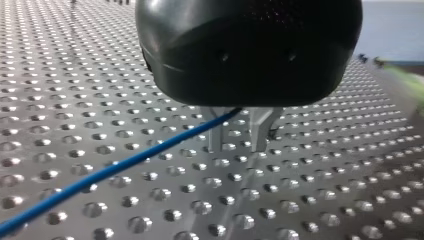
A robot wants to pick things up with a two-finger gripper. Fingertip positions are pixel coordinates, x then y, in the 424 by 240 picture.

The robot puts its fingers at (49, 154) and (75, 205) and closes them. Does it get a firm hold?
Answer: No

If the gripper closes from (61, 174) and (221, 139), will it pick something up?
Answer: Yes

